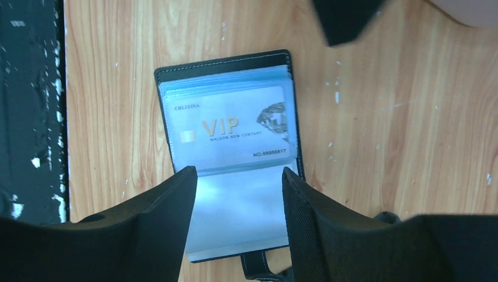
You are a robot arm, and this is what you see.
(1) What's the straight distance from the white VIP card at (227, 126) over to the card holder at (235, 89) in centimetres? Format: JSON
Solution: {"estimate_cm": 2.8}
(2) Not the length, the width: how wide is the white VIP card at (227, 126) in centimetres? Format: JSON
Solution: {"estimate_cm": 5.5}
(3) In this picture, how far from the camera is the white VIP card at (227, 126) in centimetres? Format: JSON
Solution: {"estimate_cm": 19.0}
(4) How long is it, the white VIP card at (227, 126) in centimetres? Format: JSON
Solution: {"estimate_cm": 8.9}
